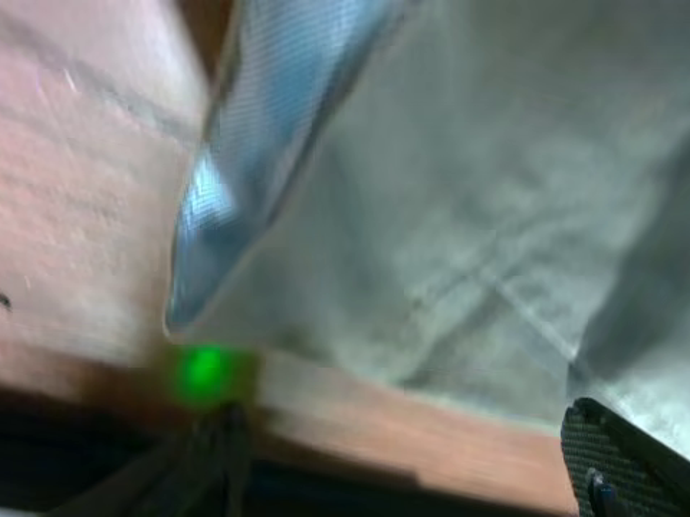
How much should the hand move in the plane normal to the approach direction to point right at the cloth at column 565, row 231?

Right by 37 mm, up by 31 mm.

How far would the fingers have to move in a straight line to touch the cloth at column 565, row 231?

Around 56 mm.

